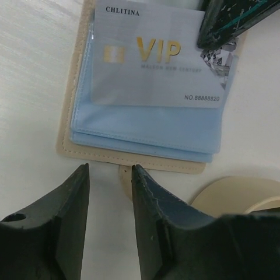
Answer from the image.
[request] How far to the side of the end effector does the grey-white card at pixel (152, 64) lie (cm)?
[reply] 2.4 cm to the right
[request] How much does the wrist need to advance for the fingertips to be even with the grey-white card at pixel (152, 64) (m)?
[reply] Roughly 0.040 m
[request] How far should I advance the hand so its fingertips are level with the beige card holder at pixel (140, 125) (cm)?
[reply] Roughly 1.8 cm
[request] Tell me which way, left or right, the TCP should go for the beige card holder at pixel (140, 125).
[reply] Right
